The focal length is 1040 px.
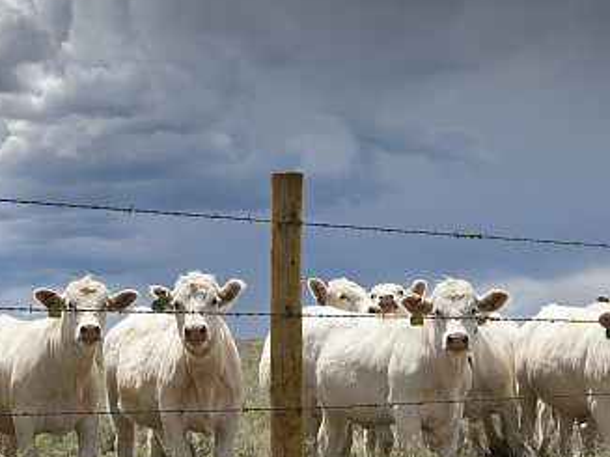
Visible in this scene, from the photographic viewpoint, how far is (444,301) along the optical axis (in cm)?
1141

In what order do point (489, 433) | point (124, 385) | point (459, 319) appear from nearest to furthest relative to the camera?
point (459, 319)
point (124, 385)
point (489, 433)

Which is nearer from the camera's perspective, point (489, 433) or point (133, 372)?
point (133, 372)

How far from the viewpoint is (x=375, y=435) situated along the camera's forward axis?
587 inches

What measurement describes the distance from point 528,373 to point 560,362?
0.83 meters

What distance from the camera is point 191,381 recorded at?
11872mm

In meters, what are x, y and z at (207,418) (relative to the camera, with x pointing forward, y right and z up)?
(11.89, -1.11, -2.18)

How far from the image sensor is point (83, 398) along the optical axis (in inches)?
512

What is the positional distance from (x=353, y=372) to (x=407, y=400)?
1127mm

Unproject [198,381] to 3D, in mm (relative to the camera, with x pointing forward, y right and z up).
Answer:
(11770, -1204, -1740)

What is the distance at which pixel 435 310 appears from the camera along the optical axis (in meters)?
11.5

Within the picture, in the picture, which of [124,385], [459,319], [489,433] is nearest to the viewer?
[459,319]

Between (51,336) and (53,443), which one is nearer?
(51,336)

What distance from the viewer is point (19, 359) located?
13.1 meters

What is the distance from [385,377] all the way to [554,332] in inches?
118

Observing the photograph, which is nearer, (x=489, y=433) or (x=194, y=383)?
(x=194, y=383)

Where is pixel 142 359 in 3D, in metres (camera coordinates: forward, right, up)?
(13.06, -2.04, -1.65)

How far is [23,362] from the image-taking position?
13.0 metres

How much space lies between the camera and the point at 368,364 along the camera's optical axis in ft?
42.7

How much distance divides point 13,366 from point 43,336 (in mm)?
529

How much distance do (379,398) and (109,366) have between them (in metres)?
3.89

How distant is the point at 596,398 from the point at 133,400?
19.1ft

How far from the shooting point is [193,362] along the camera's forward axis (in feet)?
38.2
